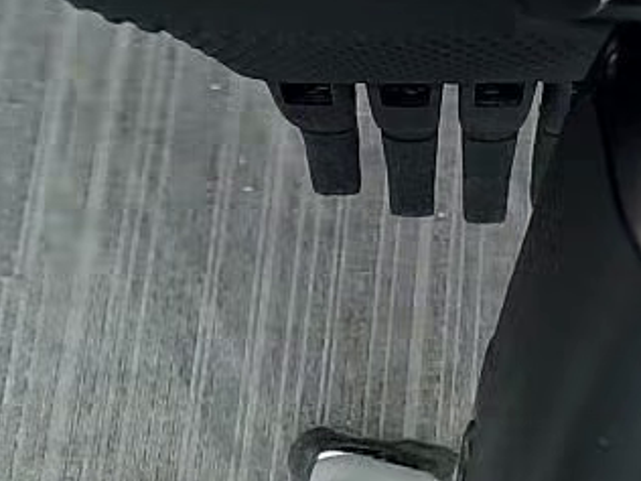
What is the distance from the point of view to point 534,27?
0.064 metres

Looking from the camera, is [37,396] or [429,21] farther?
[37,396]

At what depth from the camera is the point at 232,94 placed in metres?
0.615

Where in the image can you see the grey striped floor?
[9, 218]

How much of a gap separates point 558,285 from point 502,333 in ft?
0.059

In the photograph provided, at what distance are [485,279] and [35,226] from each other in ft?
1.340

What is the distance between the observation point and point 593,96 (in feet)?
0.192

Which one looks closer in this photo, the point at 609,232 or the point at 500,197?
the point at 609,232

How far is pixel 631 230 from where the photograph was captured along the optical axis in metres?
0.053

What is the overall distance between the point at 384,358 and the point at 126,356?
0.738 feet

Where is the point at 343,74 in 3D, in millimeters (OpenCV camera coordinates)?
(3, -24, 89)

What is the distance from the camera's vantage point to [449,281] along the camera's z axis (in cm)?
59.0

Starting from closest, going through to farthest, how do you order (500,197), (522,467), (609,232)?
1. (609,232)
2. (522,467)
3. (500,197)

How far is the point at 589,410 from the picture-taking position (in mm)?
65

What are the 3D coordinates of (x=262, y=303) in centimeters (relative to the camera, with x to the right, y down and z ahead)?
(-5.0, 5.7, 59.7)

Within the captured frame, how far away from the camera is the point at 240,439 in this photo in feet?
1.930

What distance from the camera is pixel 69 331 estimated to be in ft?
1.981

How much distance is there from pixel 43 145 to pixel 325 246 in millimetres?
265
